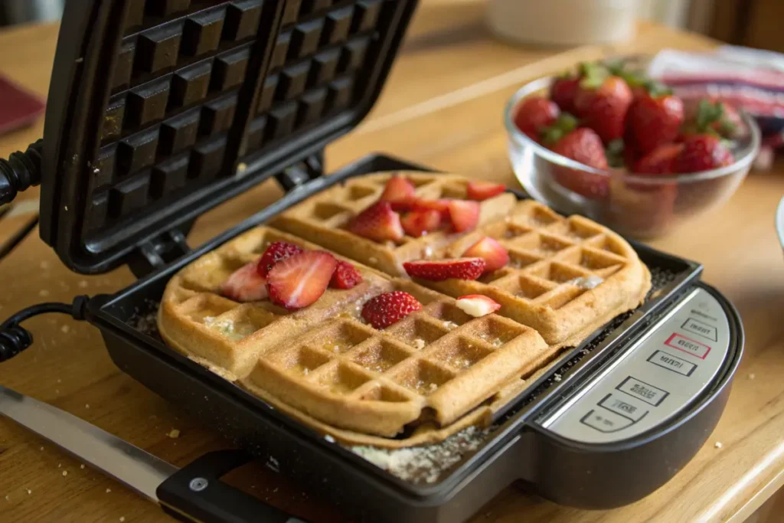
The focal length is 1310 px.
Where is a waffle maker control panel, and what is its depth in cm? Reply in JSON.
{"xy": [650, 376], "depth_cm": 52.5}
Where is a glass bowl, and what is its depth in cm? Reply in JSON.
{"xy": [617, 185], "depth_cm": 67.3}
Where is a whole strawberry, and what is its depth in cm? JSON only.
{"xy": [579, 153], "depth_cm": 69.3}
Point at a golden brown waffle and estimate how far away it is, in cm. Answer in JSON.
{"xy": [421, 346], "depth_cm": 54.1}
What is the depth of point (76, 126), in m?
0.51
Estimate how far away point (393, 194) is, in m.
0.64
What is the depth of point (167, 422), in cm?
56.5
